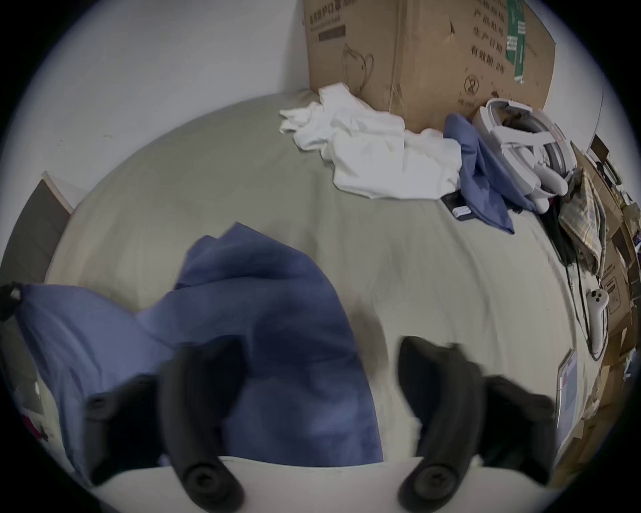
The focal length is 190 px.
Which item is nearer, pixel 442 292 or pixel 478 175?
pixel 442 292

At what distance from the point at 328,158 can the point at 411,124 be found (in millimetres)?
150

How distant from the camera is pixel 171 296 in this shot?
0.11m

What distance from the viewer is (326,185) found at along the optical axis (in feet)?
0.66

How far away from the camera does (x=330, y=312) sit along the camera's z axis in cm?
12.1

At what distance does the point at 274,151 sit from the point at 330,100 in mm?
144

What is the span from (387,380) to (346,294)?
68 mm

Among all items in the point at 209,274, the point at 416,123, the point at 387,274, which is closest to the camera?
the point at 209,274

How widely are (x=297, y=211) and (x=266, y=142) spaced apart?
18.8cm

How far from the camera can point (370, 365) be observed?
11.0cm

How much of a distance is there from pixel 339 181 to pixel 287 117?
0.27m

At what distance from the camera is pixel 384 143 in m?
0.18

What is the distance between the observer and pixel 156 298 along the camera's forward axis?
13.8 centimetres

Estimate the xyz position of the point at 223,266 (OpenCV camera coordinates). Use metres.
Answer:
(-0.068, 0.007, 0.123)

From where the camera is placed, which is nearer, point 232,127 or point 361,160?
point 361,160

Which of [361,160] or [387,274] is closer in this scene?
[387,274]

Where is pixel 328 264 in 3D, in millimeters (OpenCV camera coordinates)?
(6, 6, 150)

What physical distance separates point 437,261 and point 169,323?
22.0cm

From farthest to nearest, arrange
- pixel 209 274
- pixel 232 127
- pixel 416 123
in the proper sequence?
pixel 232 127 > pixel 416 123 > pixel 209 274

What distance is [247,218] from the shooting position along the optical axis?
0.18 m

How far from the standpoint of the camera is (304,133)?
255 millimetres

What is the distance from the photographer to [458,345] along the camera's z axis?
0.359ft

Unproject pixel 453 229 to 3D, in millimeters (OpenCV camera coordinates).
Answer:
(137, -28, 164)
